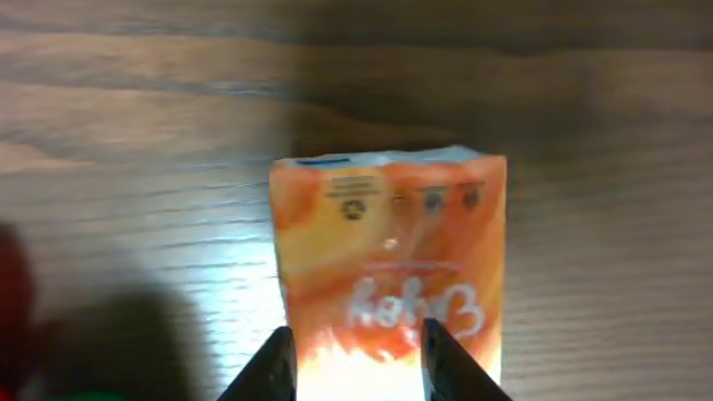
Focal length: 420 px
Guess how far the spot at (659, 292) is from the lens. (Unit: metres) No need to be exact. 0.13 metres
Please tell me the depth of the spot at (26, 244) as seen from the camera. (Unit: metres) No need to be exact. 0.12 metres
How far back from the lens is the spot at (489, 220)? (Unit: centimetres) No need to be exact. 10 centimetres
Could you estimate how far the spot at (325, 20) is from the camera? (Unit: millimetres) 109 millimetres
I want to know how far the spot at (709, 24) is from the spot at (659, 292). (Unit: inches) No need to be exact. 3 inches
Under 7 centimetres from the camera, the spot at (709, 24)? no
